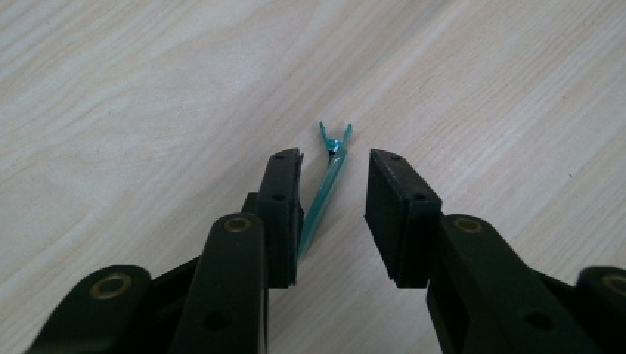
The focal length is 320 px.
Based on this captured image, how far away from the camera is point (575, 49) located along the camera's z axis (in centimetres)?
14.2

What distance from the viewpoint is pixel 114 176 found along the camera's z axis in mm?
123

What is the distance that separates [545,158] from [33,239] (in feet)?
0.683

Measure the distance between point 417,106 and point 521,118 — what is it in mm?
47

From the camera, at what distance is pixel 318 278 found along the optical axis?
125 mm

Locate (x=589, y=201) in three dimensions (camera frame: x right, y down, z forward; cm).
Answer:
(12.0, 1.1, 13.7)

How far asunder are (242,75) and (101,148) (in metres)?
0.062

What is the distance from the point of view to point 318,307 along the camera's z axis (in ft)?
0.408

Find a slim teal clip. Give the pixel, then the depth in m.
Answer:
(325, 193), 0.124 m

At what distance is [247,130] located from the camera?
0.128 m

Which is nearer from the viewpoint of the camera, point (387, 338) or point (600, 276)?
point (600, 276)

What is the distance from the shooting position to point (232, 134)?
0.419 feet

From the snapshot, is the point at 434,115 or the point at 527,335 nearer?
the point at 527,335

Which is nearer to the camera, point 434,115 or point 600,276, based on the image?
point 600,276

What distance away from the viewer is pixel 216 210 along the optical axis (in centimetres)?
12.5

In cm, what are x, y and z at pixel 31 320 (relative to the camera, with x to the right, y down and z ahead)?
(-10.2, 5.3, 11.6)

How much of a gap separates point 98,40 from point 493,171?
6.73 inches

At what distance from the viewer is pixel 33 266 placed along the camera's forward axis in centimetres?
11.8
